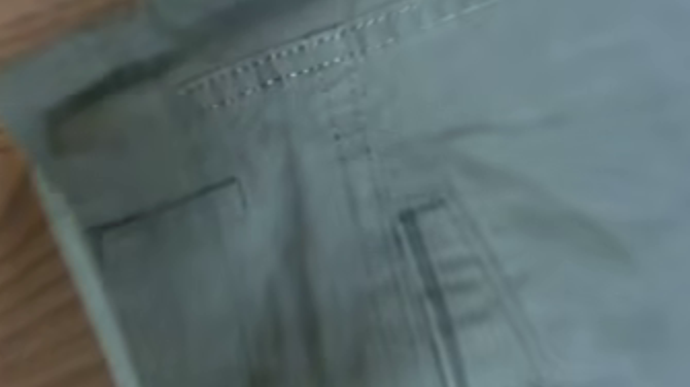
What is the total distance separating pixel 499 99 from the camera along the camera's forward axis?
22.1 cm

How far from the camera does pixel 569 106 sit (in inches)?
8.82

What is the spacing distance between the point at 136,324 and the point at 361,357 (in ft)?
0.255

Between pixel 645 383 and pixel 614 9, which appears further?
pixel 645 383

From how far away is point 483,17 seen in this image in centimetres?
21.6

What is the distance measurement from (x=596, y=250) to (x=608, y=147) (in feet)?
0.111

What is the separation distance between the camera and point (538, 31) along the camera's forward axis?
0.717 ft

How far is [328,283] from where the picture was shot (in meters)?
0.226

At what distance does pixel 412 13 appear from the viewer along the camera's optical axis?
0.213m

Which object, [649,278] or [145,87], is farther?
[649,278]

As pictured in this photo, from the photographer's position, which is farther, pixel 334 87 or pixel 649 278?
pixel 649 278

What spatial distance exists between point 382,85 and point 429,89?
0.015 m

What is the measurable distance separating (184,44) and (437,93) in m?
0.081

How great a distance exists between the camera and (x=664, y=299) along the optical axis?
24.0cm

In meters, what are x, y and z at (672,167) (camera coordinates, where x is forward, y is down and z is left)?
(0.231, -0.008, -0.102)

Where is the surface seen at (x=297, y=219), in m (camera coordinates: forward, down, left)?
(0.221, 0.008, 0.016)

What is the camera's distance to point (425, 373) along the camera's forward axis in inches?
9.27

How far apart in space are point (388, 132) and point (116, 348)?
117 millimetres

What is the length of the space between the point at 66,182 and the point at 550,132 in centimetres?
15.7

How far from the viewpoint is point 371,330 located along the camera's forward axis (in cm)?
23.0

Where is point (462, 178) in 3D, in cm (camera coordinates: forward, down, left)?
(22.4, -0.5, -3.7)
